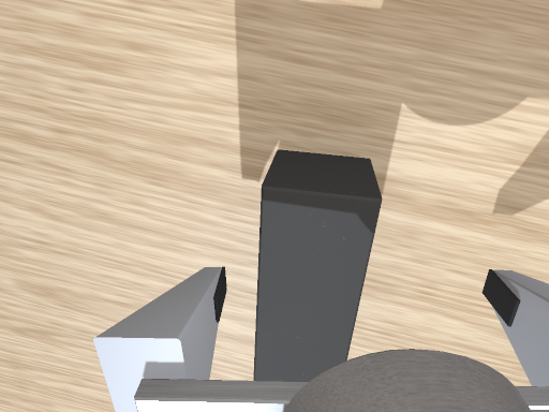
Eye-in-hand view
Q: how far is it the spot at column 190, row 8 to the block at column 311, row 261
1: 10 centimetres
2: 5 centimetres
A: 1
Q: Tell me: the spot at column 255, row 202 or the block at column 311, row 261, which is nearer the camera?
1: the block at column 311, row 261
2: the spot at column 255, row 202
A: 1
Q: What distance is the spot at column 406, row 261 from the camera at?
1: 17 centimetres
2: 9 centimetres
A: 1
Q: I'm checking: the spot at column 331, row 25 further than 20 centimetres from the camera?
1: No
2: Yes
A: 1
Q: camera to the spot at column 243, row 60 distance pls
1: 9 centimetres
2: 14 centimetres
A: 2
